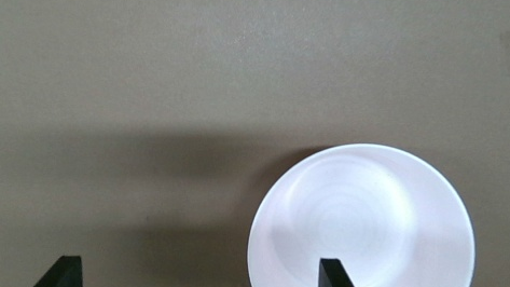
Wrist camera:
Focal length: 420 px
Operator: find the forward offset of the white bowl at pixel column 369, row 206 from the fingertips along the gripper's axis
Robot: 9.4 cm
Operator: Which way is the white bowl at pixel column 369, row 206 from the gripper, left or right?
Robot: right
